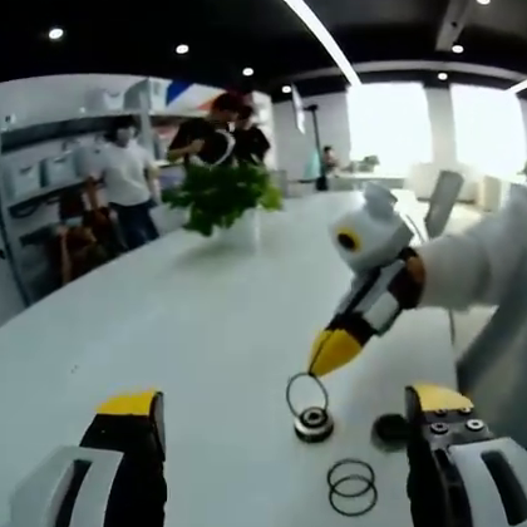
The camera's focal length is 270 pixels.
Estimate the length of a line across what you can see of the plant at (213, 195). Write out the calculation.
Actual span ~ 29.7 cm
Edges: (180, 208), (268, 174)
Span in the image = sqrt((268 - 180)**2 + (208 - 174)**2) = 94 px
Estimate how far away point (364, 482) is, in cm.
18.0
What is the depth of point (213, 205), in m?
0.772
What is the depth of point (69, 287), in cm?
76.5
